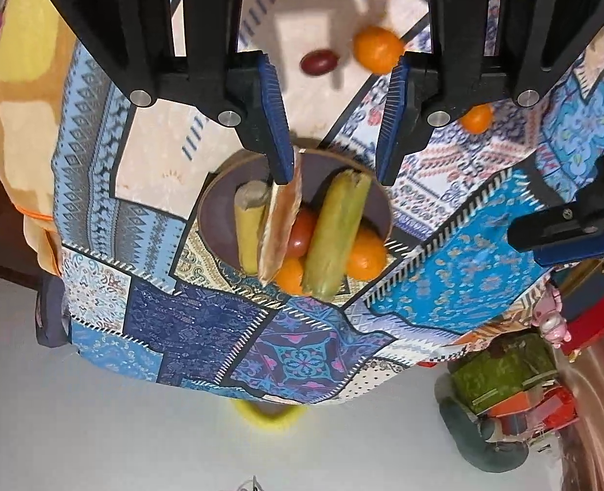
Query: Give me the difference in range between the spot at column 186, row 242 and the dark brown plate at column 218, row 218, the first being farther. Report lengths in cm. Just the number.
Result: 5.1
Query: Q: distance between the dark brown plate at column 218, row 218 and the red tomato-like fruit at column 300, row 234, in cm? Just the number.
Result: 8.5
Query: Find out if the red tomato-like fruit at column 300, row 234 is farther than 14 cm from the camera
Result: Yes.
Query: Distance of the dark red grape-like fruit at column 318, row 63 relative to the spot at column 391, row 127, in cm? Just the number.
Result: 14.5
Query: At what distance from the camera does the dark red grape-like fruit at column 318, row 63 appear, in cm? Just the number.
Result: 18.9
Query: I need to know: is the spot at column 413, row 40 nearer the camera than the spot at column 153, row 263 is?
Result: Yes.
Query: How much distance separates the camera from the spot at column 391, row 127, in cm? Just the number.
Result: 8.2
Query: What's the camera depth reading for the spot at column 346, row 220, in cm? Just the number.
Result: 24.2
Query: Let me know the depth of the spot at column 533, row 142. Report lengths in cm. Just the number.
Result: 20.8
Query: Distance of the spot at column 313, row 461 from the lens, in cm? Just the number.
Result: 104.8
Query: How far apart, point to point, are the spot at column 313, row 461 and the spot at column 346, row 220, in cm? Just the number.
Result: 123.9
